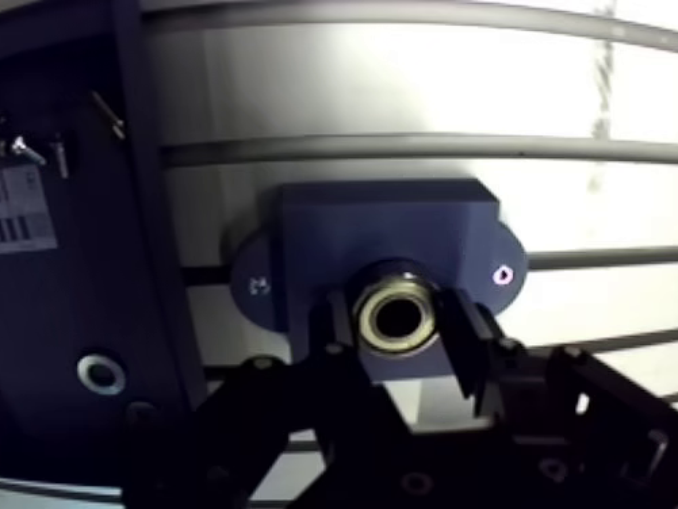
Measured point to point, the surface at (211, 320) and the surface at (675, 113) are 8.7in apart.
The distance between the lens and the surface at (225, 214) is 7.6in.
The camera is separated from the surface at (211, 320) by 8.4in.
The distance from the camera to the surface at (631, 137) is 7.4in.
Looking through the camera, the surface at (675, 113) is about 7.3in away.
